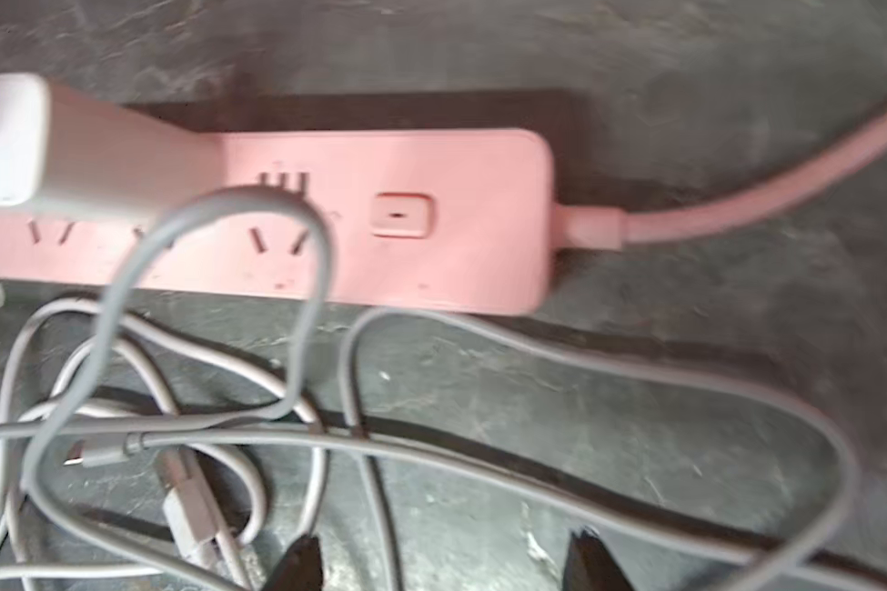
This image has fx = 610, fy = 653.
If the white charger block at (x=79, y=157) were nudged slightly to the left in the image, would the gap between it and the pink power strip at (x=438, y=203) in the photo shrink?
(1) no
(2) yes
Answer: (1)
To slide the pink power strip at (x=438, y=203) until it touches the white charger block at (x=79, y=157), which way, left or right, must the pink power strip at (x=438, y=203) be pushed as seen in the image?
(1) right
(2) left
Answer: (2)
